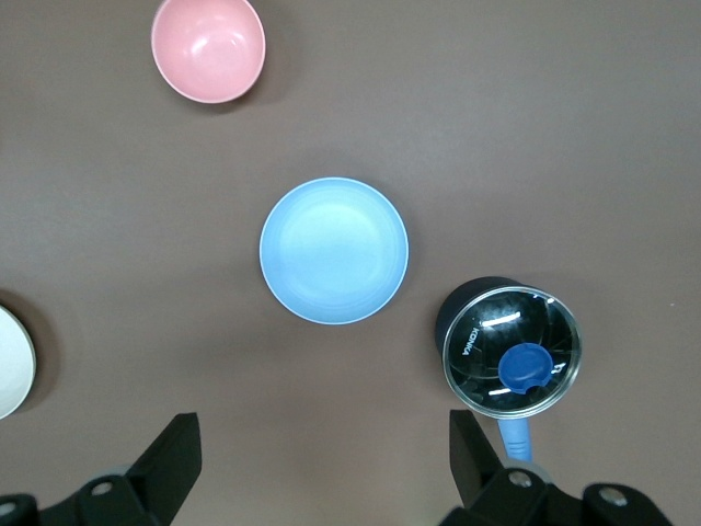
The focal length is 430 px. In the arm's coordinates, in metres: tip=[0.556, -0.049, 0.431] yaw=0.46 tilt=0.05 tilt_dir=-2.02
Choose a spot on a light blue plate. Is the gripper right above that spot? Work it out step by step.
Light blue plate: at (334, 243)
Spot straight below the gripper: (355, 261)
Offset right in the picture ≈ -0.028 m
Offset up in the picture ≈ 0.026 m
Picture right, in the arm's axes = (cos(yaw), sin(yaw)) = (cos(0.46), sin(0.46)) = (0.896, 0.444)
Picture up, in the arm's axes = (-sin(yaw), cos(yaw)) = (-0.444, 0.896)
Move = offset right · picture right + offset up · picture up = -0.028 · (0.896, 0.444) + 0.026 · (-0.444, 0.896) = (-0.037, 0.011) m
Target = tip + move = (0.556, -0.049) + (-0.037, 0.011) = (0.519, -0.038) m
Distance to move = √((-0.037)² + 0.011²) = 0.039 m
Lined up (within 0.02 m)? 0.039 ≥ 0.02, so no
